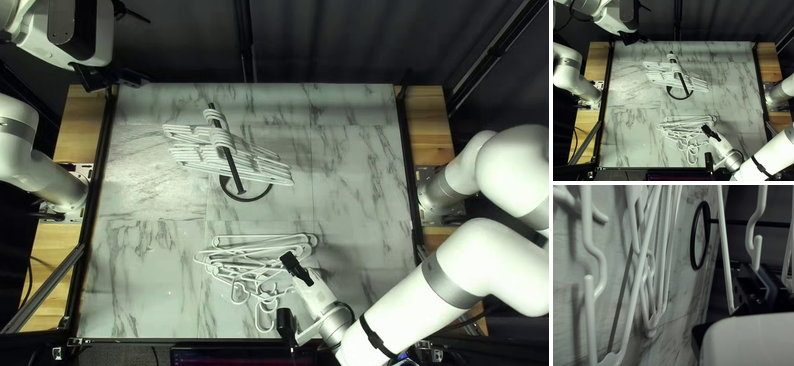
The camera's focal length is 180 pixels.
3D dist the surface at <734, 265> to the surface at <736, 270>: 32mm
deeper of the surface at <736, 270> and the surface at <687, 345>: the surface at <736, 270>
farther from viewpoint the surface at <618, 297> vs the surface at <734, 265>: the surface at <734, 265>
the surface at <632, 294> → the surface at <618, 297> length: 15mm
